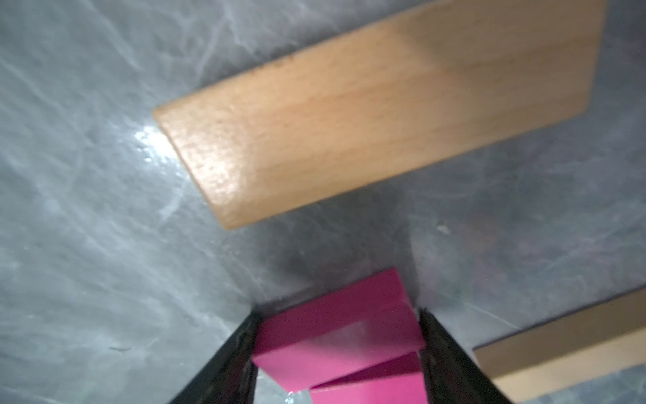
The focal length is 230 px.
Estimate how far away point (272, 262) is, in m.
0.081
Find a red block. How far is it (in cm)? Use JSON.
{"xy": [353, 329], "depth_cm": 7.8}
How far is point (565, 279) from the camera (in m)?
0.096
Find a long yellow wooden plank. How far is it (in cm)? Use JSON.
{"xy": [590, 344], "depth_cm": 9.8}
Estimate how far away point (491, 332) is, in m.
0.110
